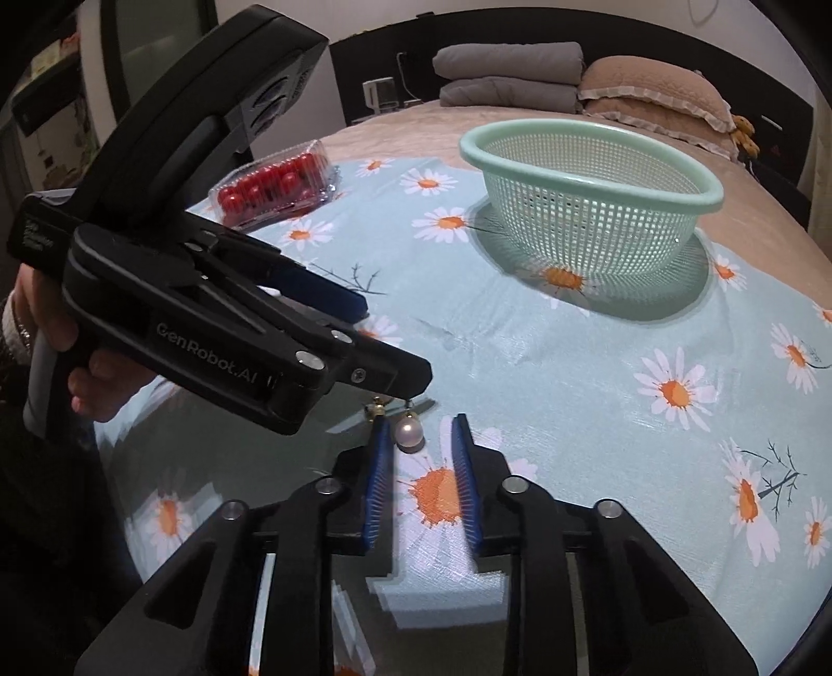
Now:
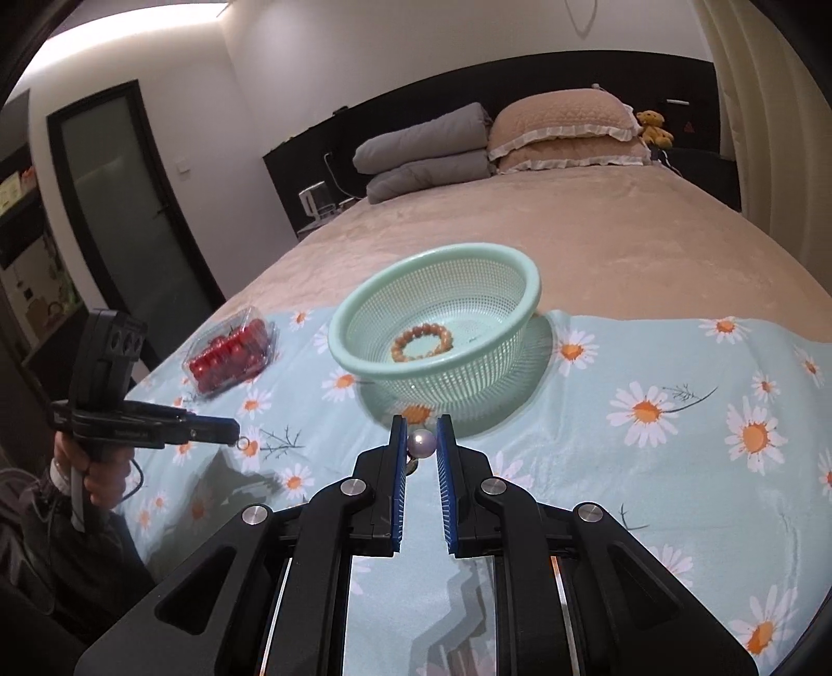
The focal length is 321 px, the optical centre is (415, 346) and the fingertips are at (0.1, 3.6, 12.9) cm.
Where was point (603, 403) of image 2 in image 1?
[765, 330]
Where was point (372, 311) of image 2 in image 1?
[511, 150]
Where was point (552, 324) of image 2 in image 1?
[699, 238]
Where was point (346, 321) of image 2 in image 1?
[483, 141]
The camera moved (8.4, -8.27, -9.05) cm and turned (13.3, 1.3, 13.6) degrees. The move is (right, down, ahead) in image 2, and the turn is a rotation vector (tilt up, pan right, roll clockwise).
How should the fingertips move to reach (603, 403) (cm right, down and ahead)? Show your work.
In image 1: (765, 330)
Lens distortion: too large to triangulate
Depth by eye: about 21.9 cm
Right of the camera: about 14.9 cm
Down from the camera: about 4.5 cm
From the fingertips = (right, down, depth) - fingertips = (14.9, 4.5, 21.9) - (0.1, 3.6, 12.9) = (14.8, 0.9, 9.0) cm
Between the fingers? no
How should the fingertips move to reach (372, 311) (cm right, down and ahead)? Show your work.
In image 1: (511, 150)
Lens distortion: too large to triangulate
Depth by eye: about 36.9 cm
Right of the camera = (x - centre x) * depth / focal length = (372 - 415) * 36.9 / 321 = -4.9 cm
Down from the camera = (y - centre y) * depth / focal length = (311 - 346) * 36.9 / 321 = -4.0 cm
From the fingertips = (right, down, depth) - fingertips = (-4.9, -4.0, 36.9) - (0.1, 3.6, 12.9) = (-5.0, -7.6, 24.0) cm
Between the fingers? no
